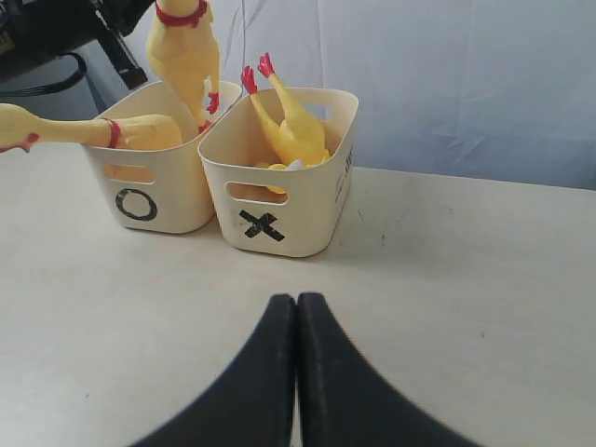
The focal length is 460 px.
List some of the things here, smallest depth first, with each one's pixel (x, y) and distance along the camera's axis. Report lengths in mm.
- yellow rubber chicken: [182, 50]; 531 mm
- yellow rubber chicken: [20, 128]; 534 mm
- cream plastic bin: [297, 213]; 544 mm
- cream plastic bin: [167, 191]; 603 mm
- yellow rubber chicken: [298, 142]; 657 mm

